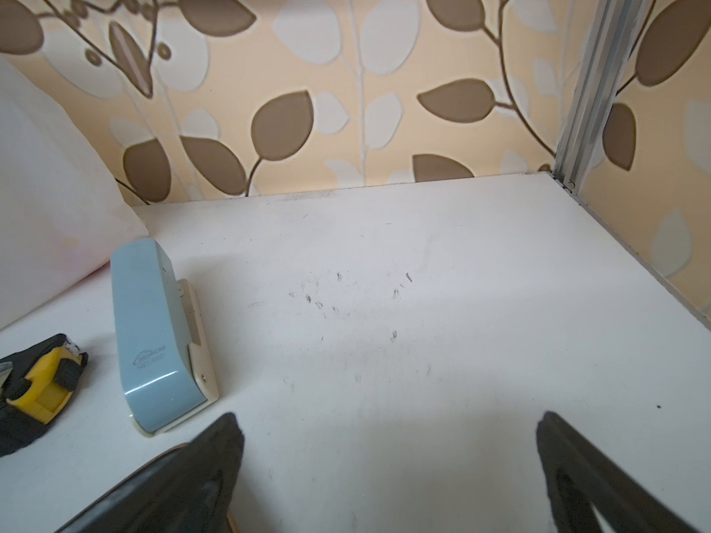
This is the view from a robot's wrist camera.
[request] What's the as-the-crow-flies distance from the surface at 93,241 to the surface at 246,46 (centimeters)? Answer in JSON.
[reply] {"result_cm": 27.6}
[request] Which of these is closer to the viewer: the surface at 298,380 or the surface at 432,218? Answer in JSON.
[reply] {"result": "surface at 298,380"}
[request] Roughly how much farther back than the surface at 93,241 is the surface at 43,46 (centimeters)? Answer in JSON.
[reply] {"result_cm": 6.1}
[request] depth from camera for the surface at 507,25
Use centimeters. Answer in JSON.
[reply] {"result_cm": 34.9}
